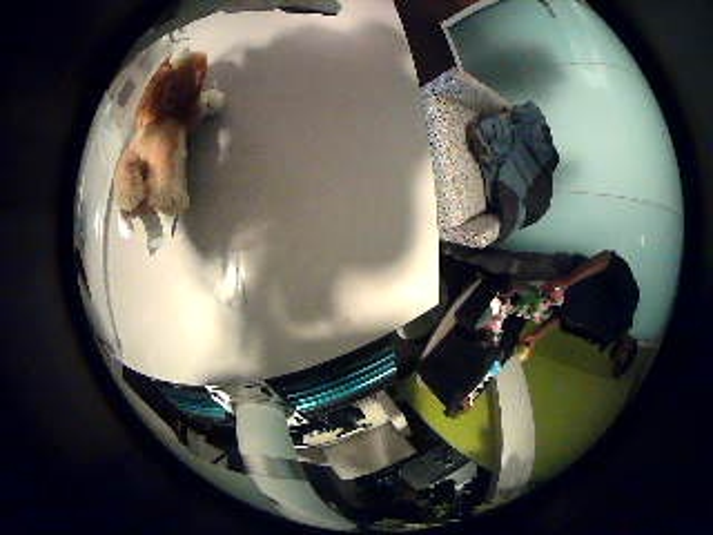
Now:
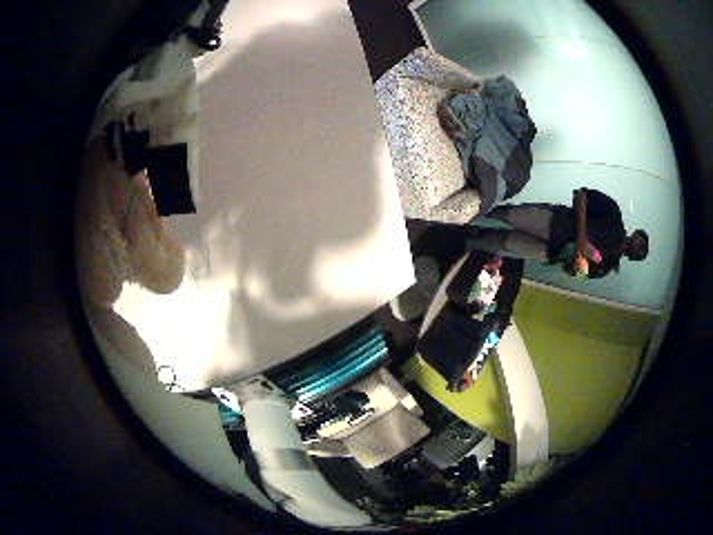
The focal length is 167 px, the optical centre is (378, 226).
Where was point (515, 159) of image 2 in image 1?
[537, 187]
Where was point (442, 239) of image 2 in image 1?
[458, 262]
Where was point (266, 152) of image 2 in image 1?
[306, 156]
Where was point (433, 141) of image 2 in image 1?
[459, 162]
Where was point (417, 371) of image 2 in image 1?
[412, 392]
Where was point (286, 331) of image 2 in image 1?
[299, 344]
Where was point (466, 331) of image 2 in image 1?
[471, 356]
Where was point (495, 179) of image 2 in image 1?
[516, 205]
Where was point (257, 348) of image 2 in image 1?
[265, 358]
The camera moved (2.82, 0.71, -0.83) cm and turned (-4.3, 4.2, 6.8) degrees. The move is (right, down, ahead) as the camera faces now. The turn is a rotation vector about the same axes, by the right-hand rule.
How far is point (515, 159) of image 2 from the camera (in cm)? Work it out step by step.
Same point in image 1: (537, 187)
Lens distortion: too large to triangulate
Estimated depth ~ 80.1 cm
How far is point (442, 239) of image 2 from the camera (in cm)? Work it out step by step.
Same point in image 1: (458, 262)
Lens distortion: small
Without the rotation = (458, 262) rotated by (4.3, -4.2, -6.8) degrees = (445, 240)
Disparity in x = 445 - 442 = 3 px, too small to triangulate
Estimated depth ~ 163.1 cm
